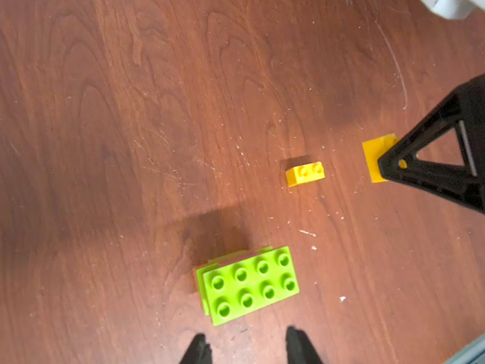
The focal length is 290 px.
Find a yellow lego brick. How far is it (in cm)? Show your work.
Pixel: (307, 173)
Endpoints: (286, 178), (323, 168)
Span in pixels = sqrt((323 - 286)**2 + (178 - 168)**2) = 38 px
True span ~ 3.8 cm
Distance from the camera = focal length * true span / span in pixels = 290 * 3.8 / 38 = 29.0 cm
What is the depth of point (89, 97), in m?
0.246
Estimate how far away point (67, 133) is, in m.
0.236
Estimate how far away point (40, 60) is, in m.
0.239
